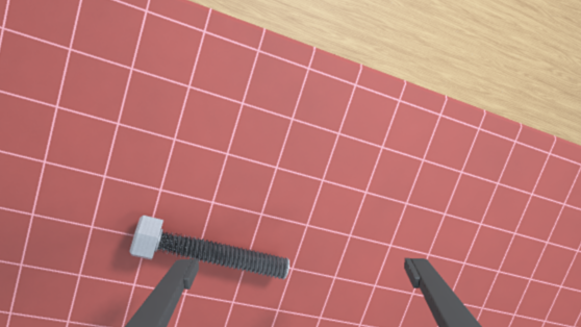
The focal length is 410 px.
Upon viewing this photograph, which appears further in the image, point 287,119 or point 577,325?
point 577,325

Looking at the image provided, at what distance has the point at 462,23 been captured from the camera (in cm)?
98.7

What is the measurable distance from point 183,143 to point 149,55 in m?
0.04

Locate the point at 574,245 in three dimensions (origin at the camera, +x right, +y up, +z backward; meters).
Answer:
(0.188, -0.054, -0.271)

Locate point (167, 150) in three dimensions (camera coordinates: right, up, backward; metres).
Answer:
(-0.061, 0.006, -0.203)

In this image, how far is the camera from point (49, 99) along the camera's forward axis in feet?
0.61

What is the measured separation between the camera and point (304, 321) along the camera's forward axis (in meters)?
0.24

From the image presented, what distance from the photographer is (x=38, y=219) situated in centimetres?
19.7

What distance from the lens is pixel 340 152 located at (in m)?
0.22

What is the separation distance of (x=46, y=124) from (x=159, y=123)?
50 mm

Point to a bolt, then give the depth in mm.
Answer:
[203,250], 204 mm

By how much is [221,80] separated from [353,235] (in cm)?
11.3

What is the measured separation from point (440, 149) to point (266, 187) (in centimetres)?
10.3

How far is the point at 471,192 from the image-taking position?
245mm

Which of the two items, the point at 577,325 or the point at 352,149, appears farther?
the point at 577,325

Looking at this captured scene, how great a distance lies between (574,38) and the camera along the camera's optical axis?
3.476 ft

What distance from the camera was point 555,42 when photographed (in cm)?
105.1
